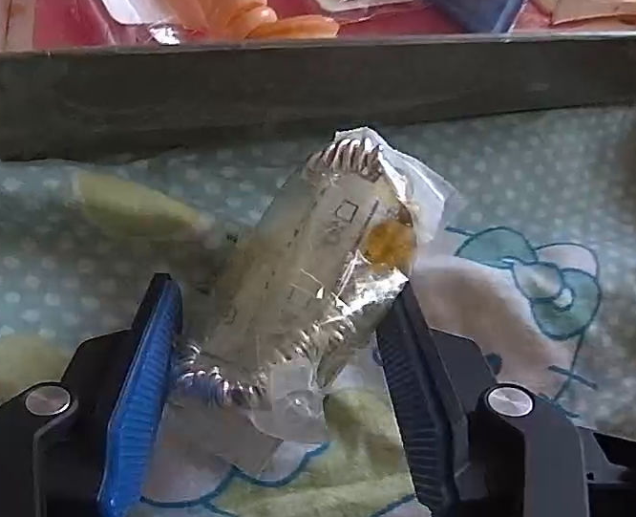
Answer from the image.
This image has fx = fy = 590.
Tell me how far into the scene the surface at (552, 342) sits, measured from the camera. [meters] Digits only.
Answer:
0.149
Verify: the surface at (260, 26) has smaller depth from the camera than the surface at (82, 486).
Answer:
No
Say the depth of the surface at (355, 93). [meters] Digits only.
Answer:
0.145
What is the distance between the surface at (534, 463) and the surface at (355, 93), measured point to point? [meters] Digits only.
Answer:
0.103
how far away is the surface at (534, 463) from the camera in this shot
[meters] Digits only.
Answer:
0.071
Give me the range from the camera to the surface at (423, 193). [meters] Digits only.
Answer:
0.118
Give the depth of the surface at (541, 432) relative to the camera. [meters] Digits only.
Answer:
0.076
